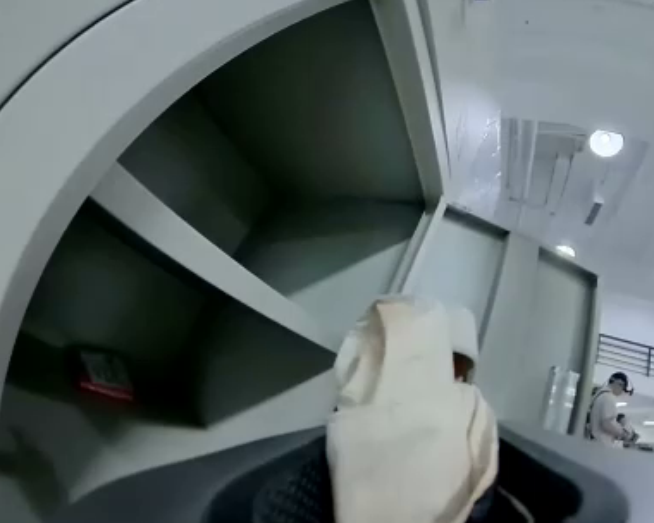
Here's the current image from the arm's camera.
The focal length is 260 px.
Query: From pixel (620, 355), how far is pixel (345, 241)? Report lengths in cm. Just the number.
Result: 569.2
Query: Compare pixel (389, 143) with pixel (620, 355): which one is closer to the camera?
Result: pixel (389, 143)
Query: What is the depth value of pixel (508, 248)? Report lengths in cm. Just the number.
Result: 25.8
